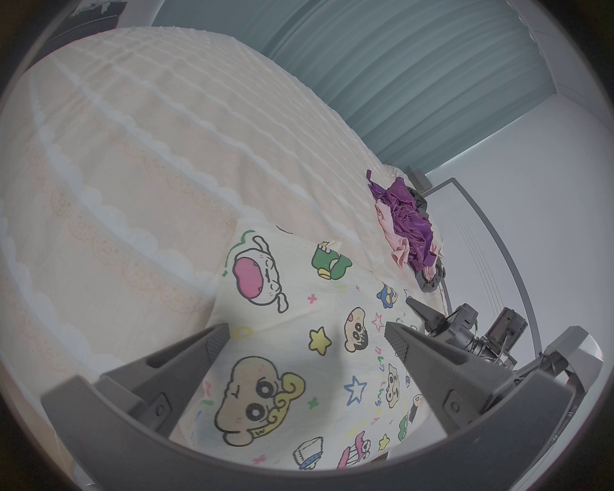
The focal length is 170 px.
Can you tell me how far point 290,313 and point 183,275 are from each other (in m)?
0.078

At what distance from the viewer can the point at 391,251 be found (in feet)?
1.245

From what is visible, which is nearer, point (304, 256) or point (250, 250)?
point (250, 250)

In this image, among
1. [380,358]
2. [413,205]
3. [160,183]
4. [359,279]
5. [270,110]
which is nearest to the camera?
[160,183]

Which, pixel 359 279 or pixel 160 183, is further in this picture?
pixel 359 279

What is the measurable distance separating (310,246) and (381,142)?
62.38 inches

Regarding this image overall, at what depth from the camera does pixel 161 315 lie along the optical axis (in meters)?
0.073

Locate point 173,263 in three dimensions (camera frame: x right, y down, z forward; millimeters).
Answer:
(-87, 12, 90)

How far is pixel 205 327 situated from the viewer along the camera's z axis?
8.8 centimetres

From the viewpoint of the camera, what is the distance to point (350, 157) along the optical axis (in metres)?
0.518

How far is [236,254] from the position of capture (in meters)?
0.115

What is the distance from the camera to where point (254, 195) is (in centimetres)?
16.3

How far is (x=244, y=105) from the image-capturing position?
0.761ft

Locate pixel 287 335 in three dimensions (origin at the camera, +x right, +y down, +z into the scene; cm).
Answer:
(-1.2, 6.0, 10.3)

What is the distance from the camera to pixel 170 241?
0.308 ft

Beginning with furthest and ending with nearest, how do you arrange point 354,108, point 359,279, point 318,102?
point 354,108 → point 318,102 → point 359,279

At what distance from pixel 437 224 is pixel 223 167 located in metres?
1.380

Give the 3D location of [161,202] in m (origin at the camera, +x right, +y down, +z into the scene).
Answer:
(-0.109, -0.033, 0.098)

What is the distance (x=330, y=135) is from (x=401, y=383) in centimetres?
64.3

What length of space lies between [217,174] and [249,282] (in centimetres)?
11.0

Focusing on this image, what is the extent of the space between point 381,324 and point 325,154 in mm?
363

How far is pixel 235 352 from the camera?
0.275 ft

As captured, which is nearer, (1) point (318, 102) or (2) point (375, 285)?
(2) point (375, 285)
